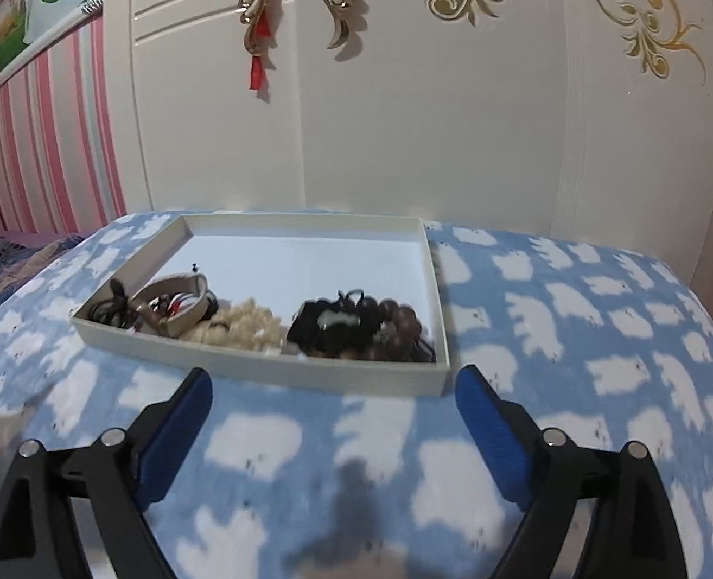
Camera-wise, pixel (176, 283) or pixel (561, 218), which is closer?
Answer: pixel (176, 283)
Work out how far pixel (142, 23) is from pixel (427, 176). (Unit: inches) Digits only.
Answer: 22.0
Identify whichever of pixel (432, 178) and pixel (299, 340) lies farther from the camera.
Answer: pixel (432, 178)
